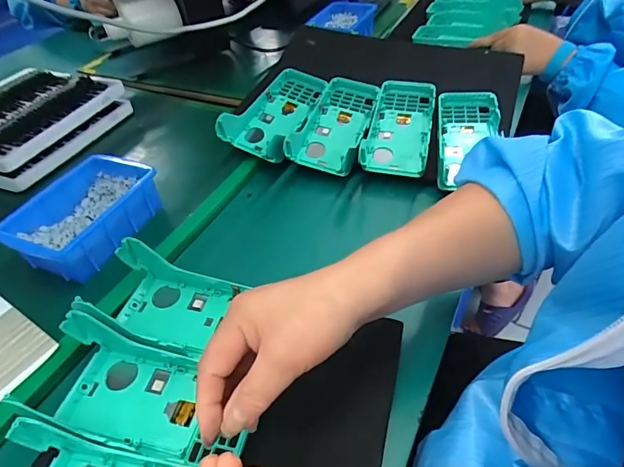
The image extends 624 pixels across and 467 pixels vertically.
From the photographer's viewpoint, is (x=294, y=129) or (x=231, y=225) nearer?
(x=231, y=225)

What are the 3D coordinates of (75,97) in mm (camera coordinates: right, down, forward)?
(-356, -204, 626)

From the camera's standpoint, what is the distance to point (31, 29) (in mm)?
1080

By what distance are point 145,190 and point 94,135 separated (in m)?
0.257

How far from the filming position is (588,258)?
9.73 inches

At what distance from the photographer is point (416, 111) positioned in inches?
22.29

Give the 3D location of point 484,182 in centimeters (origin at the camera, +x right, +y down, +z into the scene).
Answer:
(13.2, -3.9, 31.8)

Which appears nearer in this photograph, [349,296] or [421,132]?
[349,296]

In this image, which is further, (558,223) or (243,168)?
(243,168)

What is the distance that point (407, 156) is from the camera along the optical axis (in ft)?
1.720

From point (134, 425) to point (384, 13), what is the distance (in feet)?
2.944

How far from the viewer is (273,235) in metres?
0.515

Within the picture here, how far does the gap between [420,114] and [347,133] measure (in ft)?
0.335

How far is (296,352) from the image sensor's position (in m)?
0.234

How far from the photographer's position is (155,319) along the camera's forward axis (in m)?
0.390

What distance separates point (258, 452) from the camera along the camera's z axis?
0.948 ft

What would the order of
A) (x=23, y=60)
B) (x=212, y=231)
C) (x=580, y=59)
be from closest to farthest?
(x=212, y=231) → (x=580, y=59) → (x=23, y=60)

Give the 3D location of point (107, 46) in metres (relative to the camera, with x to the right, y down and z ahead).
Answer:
(-0.414, -0.377, 0.843)

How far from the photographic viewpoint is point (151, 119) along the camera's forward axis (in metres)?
0.682

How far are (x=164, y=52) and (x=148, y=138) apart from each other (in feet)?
0.740

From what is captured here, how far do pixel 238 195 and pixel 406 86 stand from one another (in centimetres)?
27.4

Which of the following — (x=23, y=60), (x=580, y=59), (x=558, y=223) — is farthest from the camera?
(x=23, y=60)

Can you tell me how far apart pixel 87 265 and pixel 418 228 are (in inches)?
12.66
